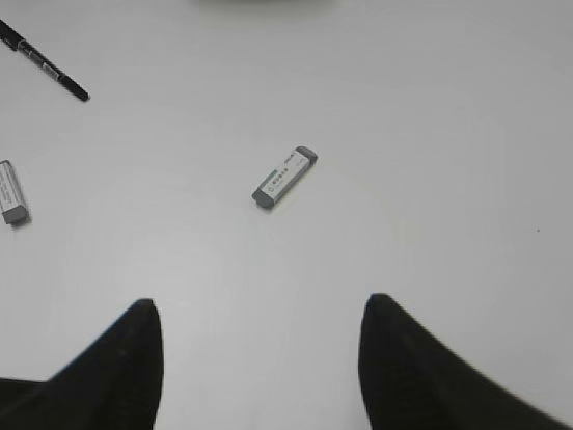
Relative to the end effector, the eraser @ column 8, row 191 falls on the left.
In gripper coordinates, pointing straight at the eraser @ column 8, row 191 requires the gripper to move down.
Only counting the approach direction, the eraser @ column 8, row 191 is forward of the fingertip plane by 269 mm.
